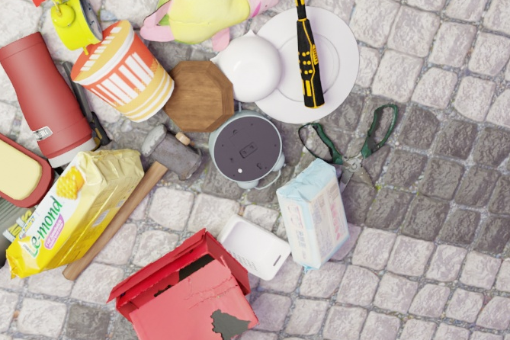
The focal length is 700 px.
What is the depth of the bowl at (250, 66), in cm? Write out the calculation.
Opposite edges: (234, 38), (268, 95)
Real size ≈ 11.0 cm
Size in pixels = √((268 − 234)² + (95 − 38)²) = 66 px
Depth = focal length × real size / size in pixels = 700 × 11.0 / 66 = 116.7 cm
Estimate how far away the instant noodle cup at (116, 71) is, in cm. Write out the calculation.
Opposite edges: (88, 47), (156, 113)
Real size ≈ 15.0 cm
Size in pixels = √((156 − 88)² + (113 − 47)²) = 95 px
Depth = focal length × real size / size in pixels = 700 × 15.0 / 95 = 110.5 cm
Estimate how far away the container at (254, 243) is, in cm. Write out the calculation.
Opposite edges: (222, 229), (282, 265)
Real size ≈ 12.7 cm
Size in pixels = √((282 − 222)² + (265 − 229)²) = 70 px
Depth = focal length × real size / size in pixels = 700 × 12.7 / 70 = 127.0 cm
